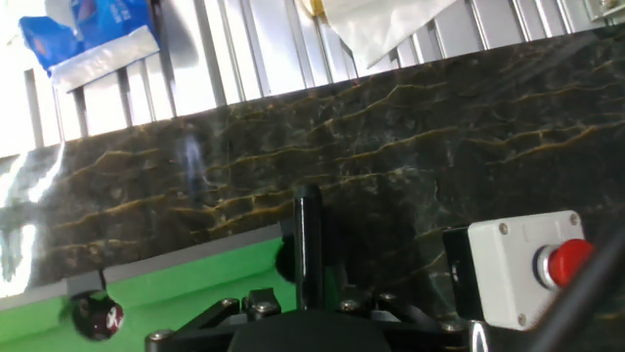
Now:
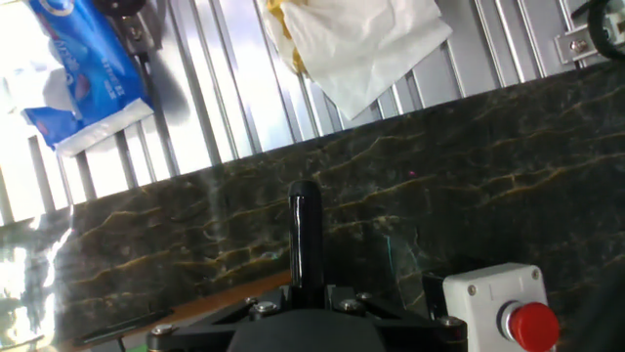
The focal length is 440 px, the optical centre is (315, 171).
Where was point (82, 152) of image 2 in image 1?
[80, 87]
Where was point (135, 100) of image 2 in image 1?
[141, 27]
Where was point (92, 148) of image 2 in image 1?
[91, 84]
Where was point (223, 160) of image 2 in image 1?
[228, 102]
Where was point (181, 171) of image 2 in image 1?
[182, 113]
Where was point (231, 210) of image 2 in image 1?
[235, 155]
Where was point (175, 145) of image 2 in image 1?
[178, 85]
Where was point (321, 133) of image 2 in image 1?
[335, 79]
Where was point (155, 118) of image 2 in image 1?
[160, 57]
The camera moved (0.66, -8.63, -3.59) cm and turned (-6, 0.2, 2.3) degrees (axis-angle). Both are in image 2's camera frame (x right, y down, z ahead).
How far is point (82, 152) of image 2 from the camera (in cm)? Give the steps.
Same point in image 1: (80, 87)
Lens distortion: small
Corrected for the turn = (80, 87) rotated by (6, -0.2, -2.3) degrees = (68, 48)
Disparity in y = 48 - 152 = -104 px
Pixels from centre = 48 - 171 = -123 px
Depth = (focal length × move down - pixels from centre × move ahead) / disparity = (440 × (-8.63) - (-123) × (-3.59)) / (-104) = (-3797.2 - 441.57) / (-104) = -4238.77 / (-104) = 40.8 cm
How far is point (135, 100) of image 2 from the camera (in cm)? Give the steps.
Same point in image 1: (141, 27)
Lens distortion: small
Corrected for the turn = (141, 27) rotated by (6, -0.2, -2.3) degrees = (125, -19)
Disparity in y = -19 - 100 = -119 px
Pixels from centre = -19 - 171 = -190 px
Depth = (focal length × move down - pixels from centre × move ahead) / disparity = (440 × (-8.63) - (-190) × (-3.59)) / (-119) = (-3797.2 - 682.1) / (-119) = -4479.3 / (-119) = 37.6 cm
